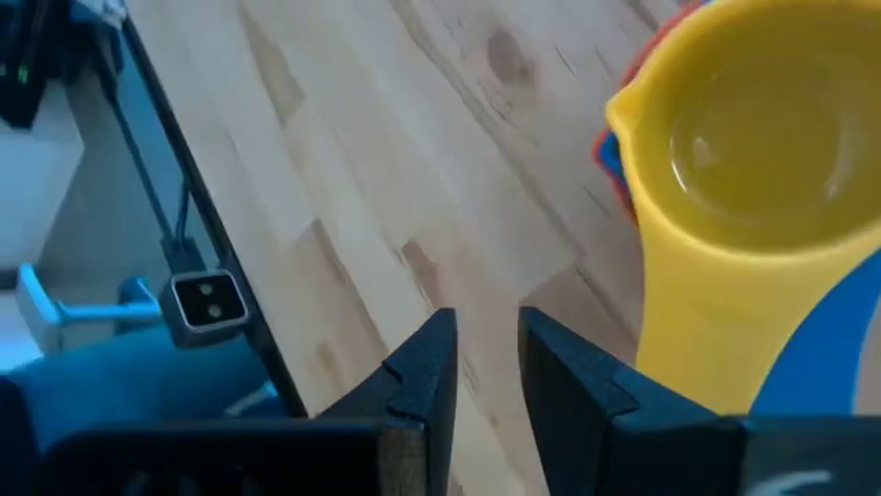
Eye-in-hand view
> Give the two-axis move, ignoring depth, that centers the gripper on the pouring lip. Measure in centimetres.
Right 4.1 cm / up 4.9 cm.
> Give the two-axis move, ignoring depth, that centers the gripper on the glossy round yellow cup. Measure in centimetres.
Right 8.1 cm / up 4.6 cm.
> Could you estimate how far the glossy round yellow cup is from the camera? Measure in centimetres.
13.7 cm.
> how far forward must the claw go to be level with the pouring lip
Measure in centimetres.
4.0 cm.
